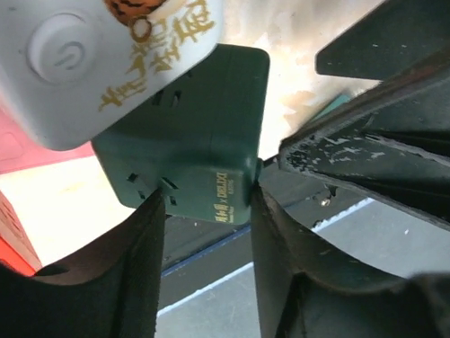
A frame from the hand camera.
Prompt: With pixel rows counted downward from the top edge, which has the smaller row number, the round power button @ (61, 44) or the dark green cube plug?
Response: the round power button

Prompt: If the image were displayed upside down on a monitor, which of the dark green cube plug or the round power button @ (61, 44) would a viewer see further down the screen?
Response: the round power button

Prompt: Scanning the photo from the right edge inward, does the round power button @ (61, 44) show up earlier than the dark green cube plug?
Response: no

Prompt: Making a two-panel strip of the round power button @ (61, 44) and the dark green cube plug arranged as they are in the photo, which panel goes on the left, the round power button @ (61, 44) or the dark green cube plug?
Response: the round power button

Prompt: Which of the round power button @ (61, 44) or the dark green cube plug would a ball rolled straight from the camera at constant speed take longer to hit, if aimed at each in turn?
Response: the dark green cube plug

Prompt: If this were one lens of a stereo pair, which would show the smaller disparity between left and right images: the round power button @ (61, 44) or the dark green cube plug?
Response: the dark green cube plug

